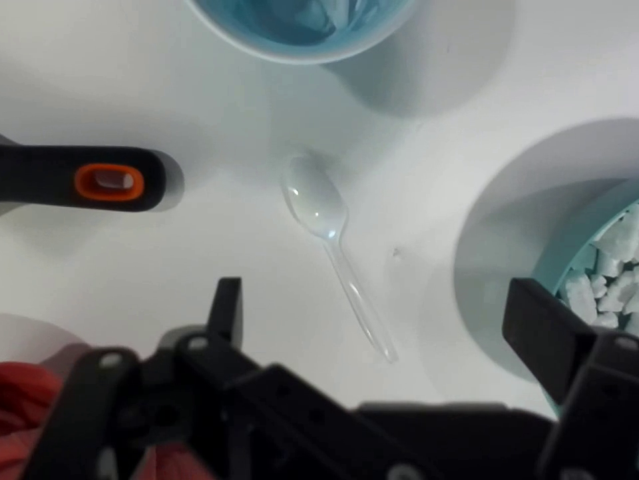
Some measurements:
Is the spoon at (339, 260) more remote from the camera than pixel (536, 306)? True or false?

True.

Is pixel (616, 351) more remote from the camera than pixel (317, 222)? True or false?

False.

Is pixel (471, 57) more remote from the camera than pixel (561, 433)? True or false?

True.

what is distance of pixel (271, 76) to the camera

27.1 cm.

